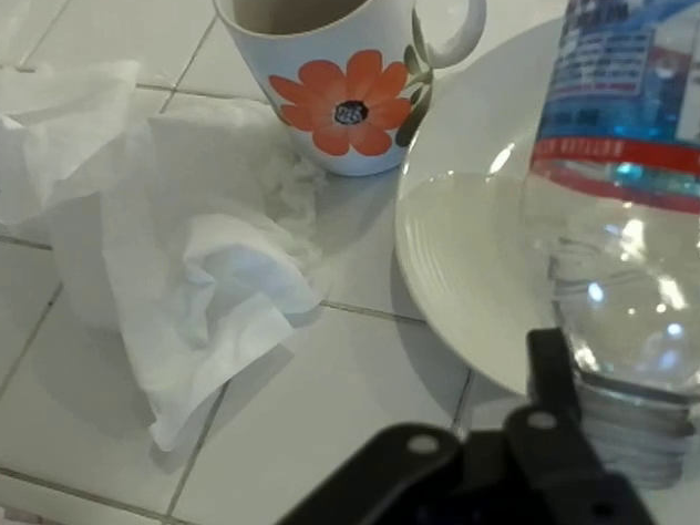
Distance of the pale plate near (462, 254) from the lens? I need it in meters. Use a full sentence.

Looking through the camera, the pale plate near (462, 254) is about 0.363 m away.

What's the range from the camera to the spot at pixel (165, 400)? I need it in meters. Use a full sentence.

The camera is separated from the spot at pixel (165, 400) by 0.368 m.

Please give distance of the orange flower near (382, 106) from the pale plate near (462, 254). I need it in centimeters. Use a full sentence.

The distance from the orange flower near (382, 106) to the pale plate near (462, 254) is 7.8 cm.

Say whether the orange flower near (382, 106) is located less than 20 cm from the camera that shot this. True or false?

false

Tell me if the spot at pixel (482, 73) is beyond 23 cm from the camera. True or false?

true

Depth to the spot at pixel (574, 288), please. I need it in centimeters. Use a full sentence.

Seen from the camera, the spot at pixel (574, 288) lies at a depth of 14.6 cm.

